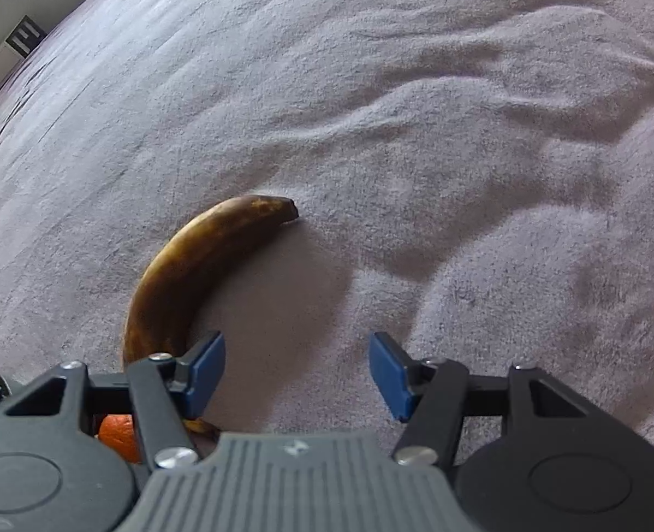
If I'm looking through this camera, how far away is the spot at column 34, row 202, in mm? 433 mm
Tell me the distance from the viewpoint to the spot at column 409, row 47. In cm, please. 24.4 cm
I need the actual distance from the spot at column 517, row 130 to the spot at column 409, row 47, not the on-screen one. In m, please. 0.102 m
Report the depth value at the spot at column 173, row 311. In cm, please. 21.5 cm
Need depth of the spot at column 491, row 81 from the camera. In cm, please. 21.0 cm
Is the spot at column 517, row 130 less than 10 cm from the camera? no
